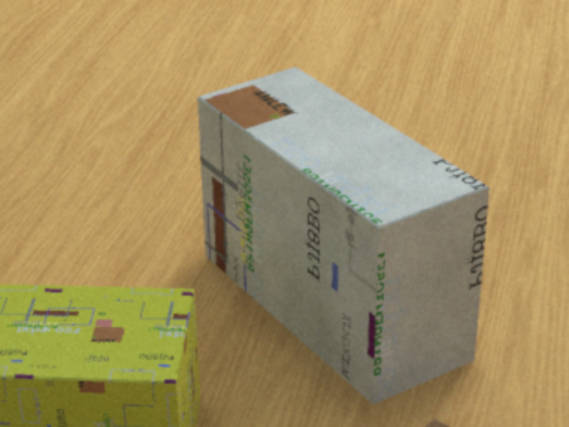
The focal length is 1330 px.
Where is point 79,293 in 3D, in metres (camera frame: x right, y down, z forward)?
(-0.094, 0.037, 0.606)

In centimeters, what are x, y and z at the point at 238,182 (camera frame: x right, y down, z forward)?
(-2.4, -1.6, 68.8)

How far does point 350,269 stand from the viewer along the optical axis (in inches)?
24.34

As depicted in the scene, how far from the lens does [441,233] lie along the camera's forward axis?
0.611 m

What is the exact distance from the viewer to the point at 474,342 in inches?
26.00

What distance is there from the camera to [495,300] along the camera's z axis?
71.2cm

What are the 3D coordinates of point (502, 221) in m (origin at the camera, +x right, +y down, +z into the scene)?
(0.125, 0.005, 0.779)

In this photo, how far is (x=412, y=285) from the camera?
616mm

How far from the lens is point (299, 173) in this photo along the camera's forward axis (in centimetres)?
63.2

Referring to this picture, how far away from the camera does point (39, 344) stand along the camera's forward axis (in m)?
0.573

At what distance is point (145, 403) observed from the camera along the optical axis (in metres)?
0.557

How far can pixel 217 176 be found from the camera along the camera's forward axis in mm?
707

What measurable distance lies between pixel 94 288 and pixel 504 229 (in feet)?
0.881
